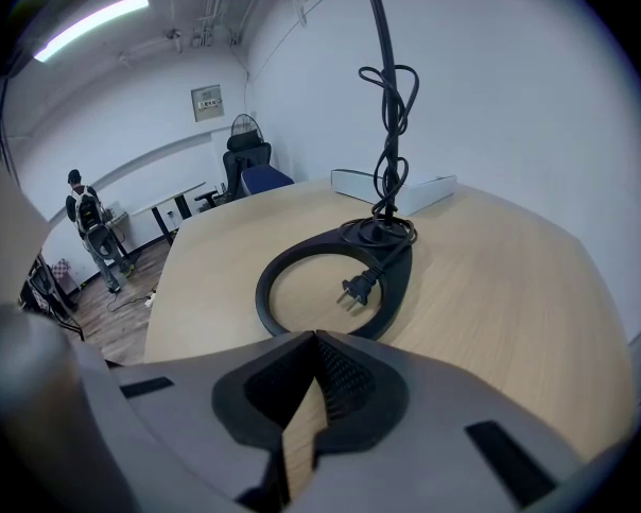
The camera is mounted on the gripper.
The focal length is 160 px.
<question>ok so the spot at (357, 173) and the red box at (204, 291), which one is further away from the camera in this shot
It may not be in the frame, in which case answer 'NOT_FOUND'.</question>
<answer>NOT_FOUND</answer>
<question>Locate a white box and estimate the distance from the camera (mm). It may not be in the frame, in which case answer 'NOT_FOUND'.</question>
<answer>(425, 186), 275 mm</answer>
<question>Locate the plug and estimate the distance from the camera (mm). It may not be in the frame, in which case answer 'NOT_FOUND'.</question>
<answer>(359, 293), 138 mm</answer>
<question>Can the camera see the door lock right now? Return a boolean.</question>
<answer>false</answer>
